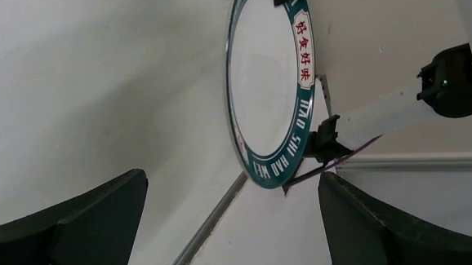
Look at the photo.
(1) Give the lateral move that would center the gripper on the plate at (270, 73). No need to be exact. Reply in plain English.
Solution: Approximately 29 millimetres to the right.
(2) Along the gripper's pointing direction, how far is the fingertip plane from the plate? No need to be exact. Reply in plain English.
Solution: 136 millimetres forward.
